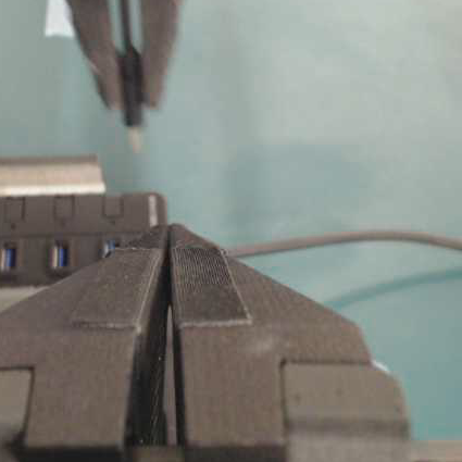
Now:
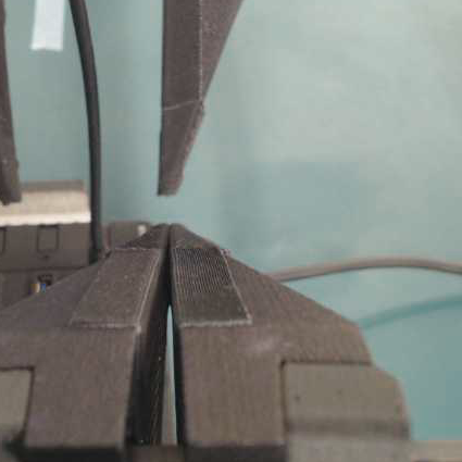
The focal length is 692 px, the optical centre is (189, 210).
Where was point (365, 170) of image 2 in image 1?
[365, 151]
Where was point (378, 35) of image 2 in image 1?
[379, 23]
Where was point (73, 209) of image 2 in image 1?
[88, 181]
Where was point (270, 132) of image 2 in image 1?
[273, 114]
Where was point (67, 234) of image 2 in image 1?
[83, 203]
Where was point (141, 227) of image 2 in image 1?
[152, 199]
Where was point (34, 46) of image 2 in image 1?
[48, 31]
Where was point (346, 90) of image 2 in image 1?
[347, 76]
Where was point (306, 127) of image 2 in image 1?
[308, 110]
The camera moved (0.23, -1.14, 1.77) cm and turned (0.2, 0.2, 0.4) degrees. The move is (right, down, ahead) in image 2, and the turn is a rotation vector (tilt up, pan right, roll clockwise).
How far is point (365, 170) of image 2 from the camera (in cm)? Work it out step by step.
Match in image 1: (365, 151)
Lens distortion: small
Corrected for the turn = (365, 151) rotated by (-0.2, -0.2, -0.4) degrees = (362, 152)
Disparity in y = 152 - 170 = -18 px
Pixels from centre = 152 - 210 = -58 px
Depth = (focal length · move down - pixels from centre · move ahead) / disparity = (692 · (-1.14) - (-58) · 1.77) / (-18) = (-788.88 - (-102.66)) / (-18) = -686.22 / (-18) = 38.1 cm
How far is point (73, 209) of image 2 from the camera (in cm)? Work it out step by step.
Match in image 1: (88, 181)
Lens distortion: small
Corrected for the turn = (88, 181) rotated by (-0.2, -0.2, -0.4) degrees = (85, 184)
Disparity in y = 184 - 209 = -25 px
Pixels from centre = 184 - 210 = -26 px
Depth = (focal length · move down - pixels from centre · move ahead) / disparity = (692 · (-1.14) - (-26) · 1.77) / (-25) = (-788.88 - (-46.02)) / (-25) = -742.86 / (-25) = 29.7 cm
